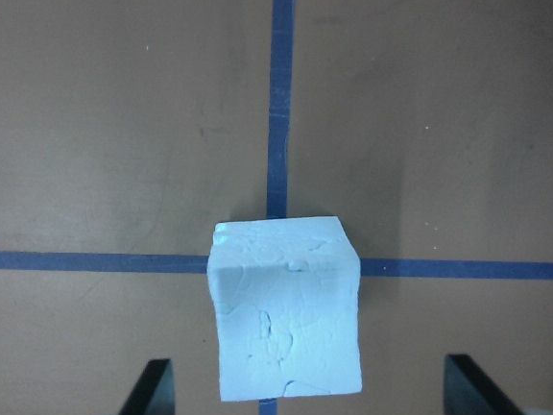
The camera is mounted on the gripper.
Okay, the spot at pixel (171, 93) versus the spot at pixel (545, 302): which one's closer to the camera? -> Looks like the spot at pixel (171, 93).
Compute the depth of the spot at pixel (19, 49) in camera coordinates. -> 7.8 inches, roughly.
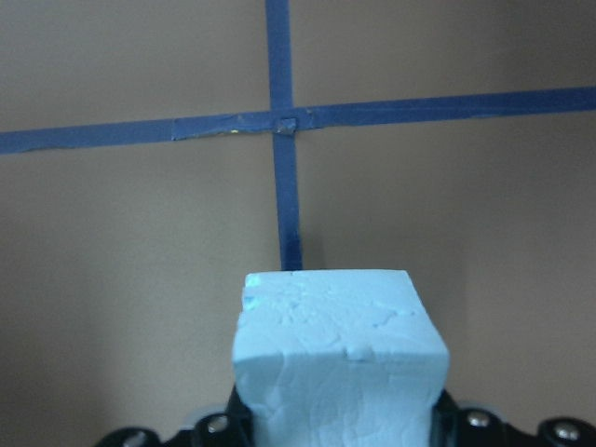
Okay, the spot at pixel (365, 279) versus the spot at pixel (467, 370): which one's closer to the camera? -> Looks like the spot at pixel (365, 279).
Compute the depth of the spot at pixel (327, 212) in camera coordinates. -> 7.7 inches, roughly.
